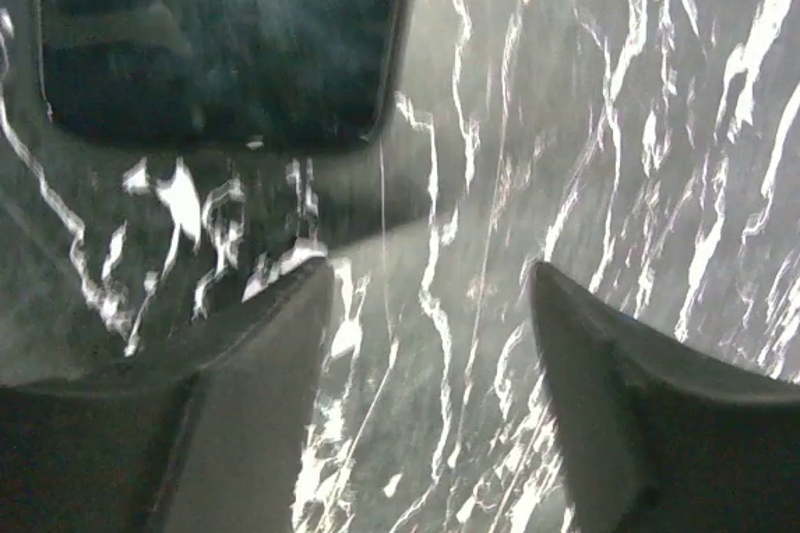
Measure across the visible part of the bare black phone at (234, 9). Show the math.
Actual size ≈ 7.5 cm
Endpoints: (42, 9), (398, 9)
Apparent size = 398 - 42 = 356 px
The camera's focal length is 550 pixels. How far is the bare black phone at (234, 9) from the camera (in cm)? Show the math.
Distance = focal length × actual size / apparent size = 550 × 7.5 / 356 = 11.6 cm
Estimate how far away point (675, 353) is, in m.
0.09
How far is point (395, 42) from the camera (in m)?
0.14
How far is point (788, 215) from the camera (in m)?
0.28
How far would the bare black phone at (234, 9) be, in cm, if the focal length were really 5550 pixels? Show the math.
Distance = focal length × actual size / apparent size = 5550 × 7.5 / 356 = 116.9 cm
